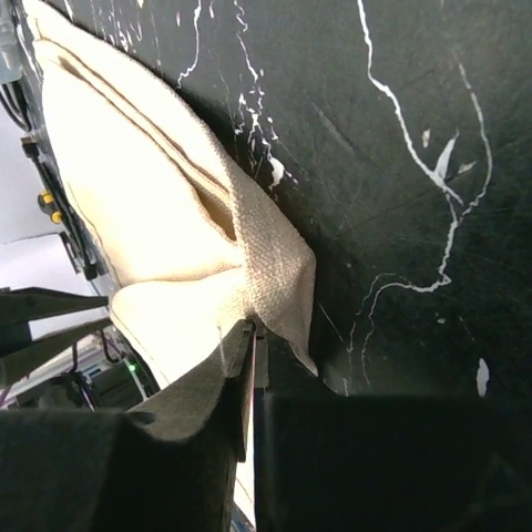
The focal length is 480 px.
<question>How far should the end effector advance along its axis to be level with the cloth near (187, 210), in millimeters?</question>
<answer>approx. 48 millimeters</answer>
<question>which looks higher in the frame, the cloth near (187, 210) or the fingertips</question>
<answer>the cloth near (187, 210)</answer>
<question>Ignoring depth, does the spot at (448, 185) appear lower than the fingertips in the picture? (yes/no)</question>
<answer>no</answer>
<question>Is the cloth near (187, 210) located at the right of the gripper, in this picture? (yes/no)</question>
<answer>no</answer>
